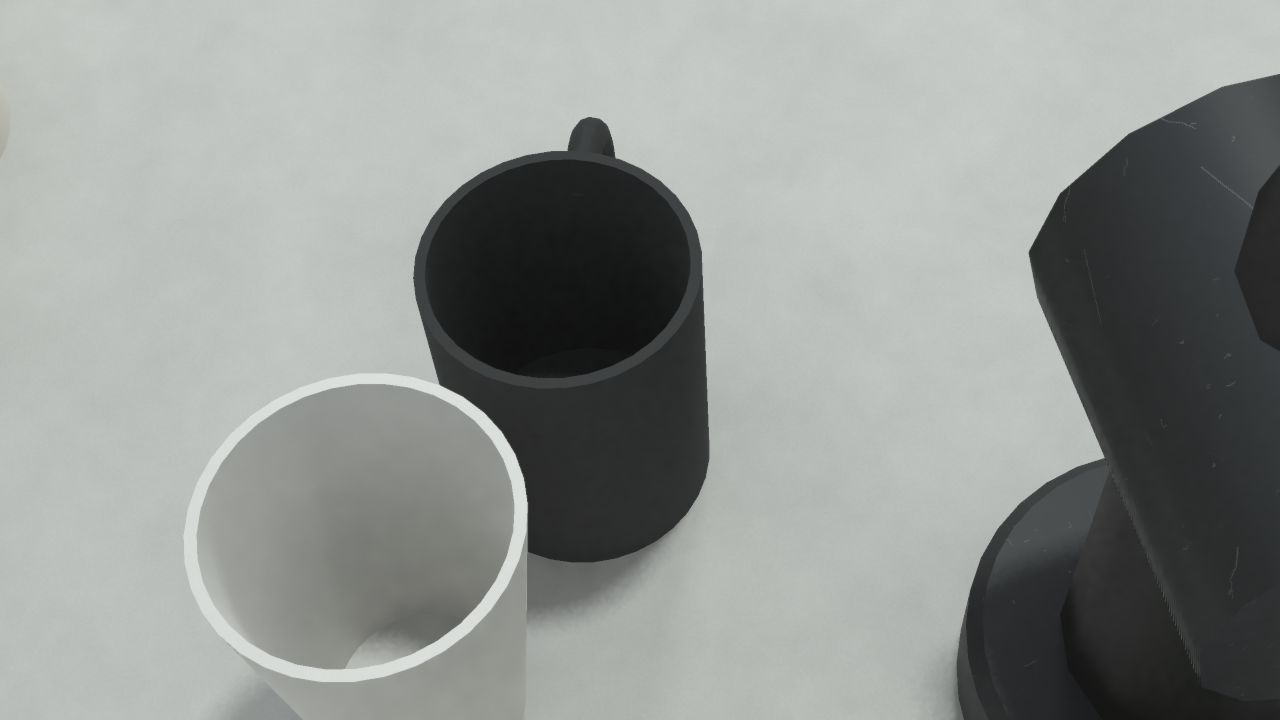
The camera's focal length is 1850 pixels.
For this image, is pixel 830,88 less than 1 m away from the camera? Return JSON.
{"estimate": true}

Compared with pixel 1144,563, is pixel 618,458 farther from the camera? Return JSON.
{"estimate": true}

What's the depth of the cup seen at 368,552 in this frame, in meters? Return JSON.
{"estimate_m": 0.501}

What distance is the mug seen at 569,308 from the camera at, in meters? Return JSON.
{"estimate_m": 0.556}

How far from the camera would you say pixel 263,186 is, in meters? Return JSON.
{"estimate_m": 0.622}

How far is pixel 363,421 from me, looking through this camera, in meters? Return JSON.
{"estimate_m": 0.458}

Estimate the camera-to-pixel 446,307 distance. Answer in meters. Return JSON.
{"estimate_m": 0.508}

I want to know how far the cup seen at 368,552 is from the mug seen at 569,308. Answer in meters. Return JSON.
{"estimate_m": 0.102}

